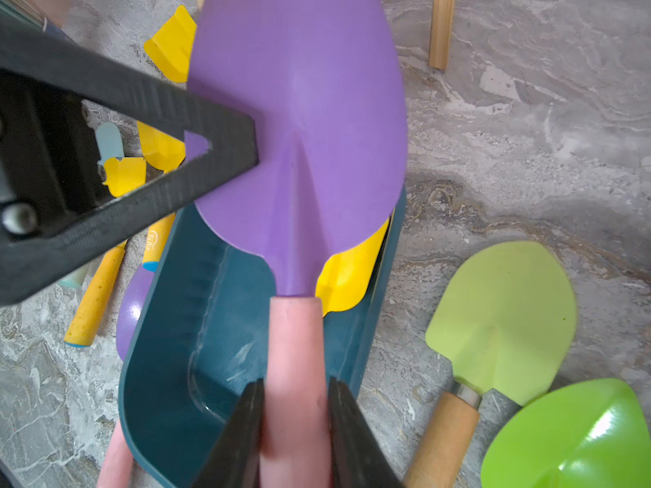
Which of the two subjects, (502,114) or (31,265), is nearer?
(31,265)

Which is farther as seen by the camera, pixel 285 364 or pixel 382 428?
pixel 382 428

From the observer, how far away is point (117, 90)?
2.58 inches

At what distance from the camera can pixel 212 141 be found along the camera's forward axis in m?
0.08

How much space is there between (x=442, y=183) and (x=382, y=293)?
11.7 centimetres

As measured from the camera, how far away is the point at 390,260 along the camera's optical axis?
0.536ft

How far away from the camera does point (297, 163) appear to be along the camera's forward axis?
89mm

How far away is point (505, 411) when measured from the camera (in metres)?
0.19

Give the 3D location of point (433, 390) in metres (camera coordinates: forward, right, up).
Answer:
(0.204, 0.075, -0.097)

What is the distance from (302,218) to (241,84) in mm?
44

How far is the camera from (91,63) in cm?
6.1

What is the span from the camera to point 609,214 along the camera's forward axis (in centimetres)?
20.2

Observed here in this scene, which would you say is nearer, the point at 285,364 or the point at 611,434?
the point at 285,364

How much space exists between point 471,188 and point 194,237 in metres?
0.23

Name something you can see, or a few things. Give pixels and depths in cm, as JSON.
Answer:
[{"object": "purple shovel", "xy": [304, 126], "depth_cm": 8.7}]

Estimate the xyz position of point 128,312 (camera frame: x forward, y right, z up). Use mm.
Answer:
(264, -205, -67)

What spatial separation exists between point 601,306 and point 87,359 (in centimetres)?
45.7

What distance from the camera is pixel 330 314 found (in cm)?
22.7
